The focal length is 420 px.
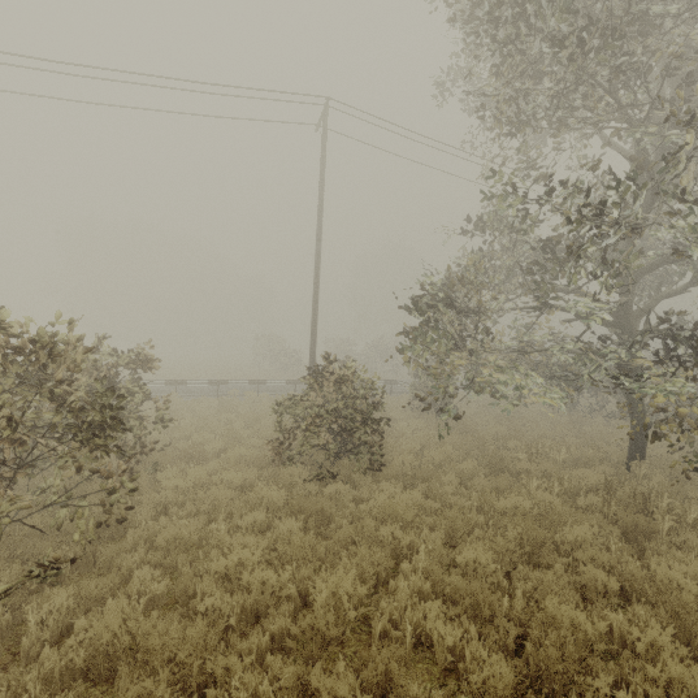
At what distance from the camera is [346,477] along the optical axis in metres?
9.50

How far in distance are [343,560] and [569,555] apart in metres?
3.85

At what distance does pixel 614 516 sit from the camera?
23.5 ft

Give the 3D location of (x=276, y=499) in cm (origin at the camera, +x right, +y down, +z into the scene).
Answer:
(-131, 272, 762)

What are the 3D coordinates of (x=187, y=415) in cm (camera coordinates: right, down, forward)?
(-615, 253, 1615)

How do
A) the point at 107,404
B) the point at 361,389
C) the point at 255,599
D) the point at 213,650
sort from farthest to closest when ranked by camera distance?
the point at 361,389, the point at 107,404, the point at 255,599, the point at 213,650

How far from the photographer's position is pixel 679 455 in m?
12.0

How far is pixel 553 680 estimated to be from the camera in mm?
4099

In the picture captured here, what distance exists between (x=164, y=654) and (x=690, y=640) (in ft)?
18.6

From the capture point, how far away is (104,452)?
237 inches

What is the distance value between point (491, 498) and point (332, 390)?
13.5 feet

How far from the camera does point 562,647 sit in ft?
14.4

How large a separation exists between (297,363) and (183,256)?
31.3 m

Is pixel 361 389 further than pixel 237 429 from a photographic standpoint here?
No

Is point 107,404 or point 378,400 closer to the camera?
point 107,404

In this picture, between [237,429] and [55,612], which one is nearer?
[55,612]

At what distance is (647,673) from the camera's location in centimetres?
388

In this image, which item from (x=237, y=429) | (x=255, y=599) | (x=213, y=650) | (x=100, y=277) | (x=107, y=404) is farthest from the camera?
(x=100, y=277)

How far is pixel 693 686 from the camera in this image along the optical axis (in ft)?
12.0
